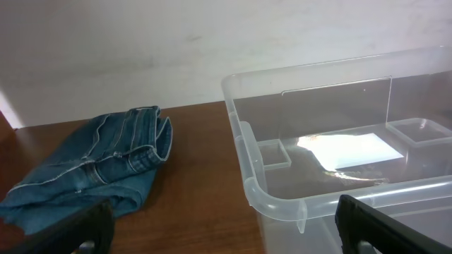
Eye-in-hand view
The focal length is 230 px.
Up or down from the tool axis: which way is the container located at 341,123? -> Down
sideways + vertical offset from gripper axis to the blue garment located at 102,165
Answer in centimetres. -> Left: 17.1 centimetres, then down: 11.4 centimetres
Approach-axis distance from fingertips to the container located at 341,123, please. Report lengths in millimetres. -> 311 millimetres
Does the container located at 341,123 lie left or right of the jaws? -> Right
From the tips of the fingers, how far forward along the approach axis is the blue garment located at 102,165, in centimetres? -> 18.9 centimetres
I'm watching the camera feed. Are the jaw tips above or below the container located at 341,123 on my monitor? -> Below
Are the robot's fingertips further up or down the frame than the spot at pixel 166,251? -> Up
